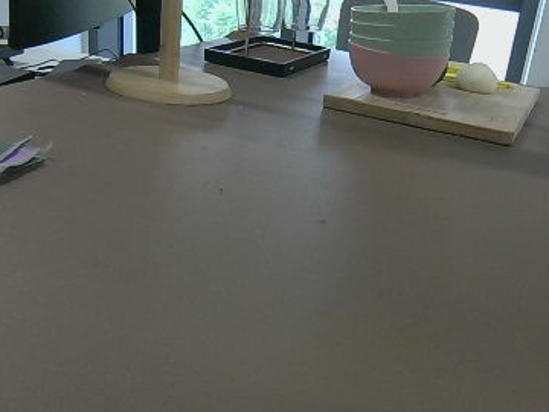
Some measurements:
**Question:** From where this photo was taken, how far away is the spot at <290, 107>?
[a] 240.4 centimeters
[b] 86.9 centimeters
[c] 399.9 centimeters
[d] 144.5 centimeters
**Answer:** [b] 86.9 centimeters

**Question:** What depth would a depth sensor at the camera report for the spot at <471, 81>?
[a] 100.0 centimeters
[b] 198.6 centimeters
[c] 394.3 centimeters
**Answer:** [a] 100.0 centimeters

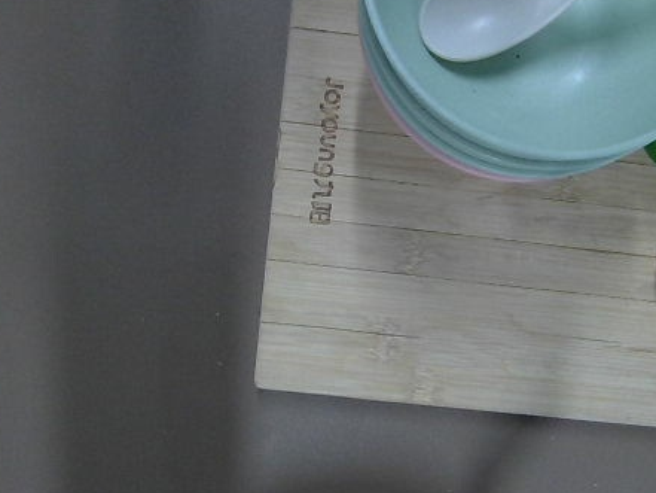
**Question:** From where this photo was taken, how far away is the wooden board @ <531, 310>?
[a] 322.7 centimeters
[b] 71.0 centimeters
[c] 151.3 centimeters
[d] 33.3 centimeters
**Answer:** [d] 33.3 centimeters

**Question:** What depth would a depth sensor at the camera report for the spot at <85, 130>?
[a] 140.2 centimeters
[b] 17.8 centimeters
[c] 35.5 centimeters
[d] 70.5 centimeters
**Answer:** [c] 35.5 centimeters

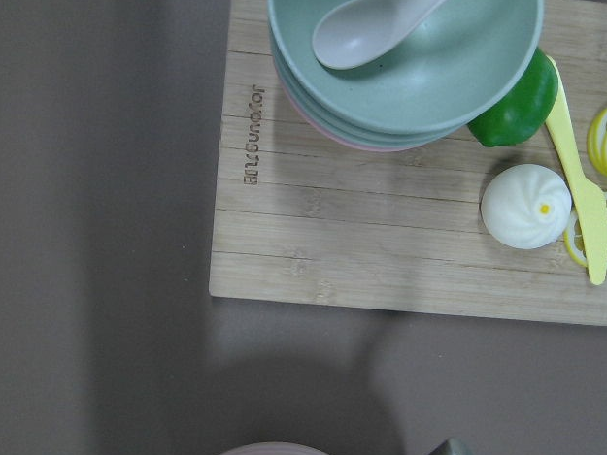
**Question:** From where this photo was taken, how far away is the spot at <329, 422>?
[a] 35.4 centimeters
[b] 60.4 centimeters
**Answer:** [a] 35.4 centimeters

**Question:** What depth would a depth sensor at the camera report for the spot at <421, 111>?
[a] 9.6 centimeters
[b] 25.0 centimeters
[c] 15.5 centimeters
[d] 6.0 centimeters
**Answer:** [b] 25.0 centimeters

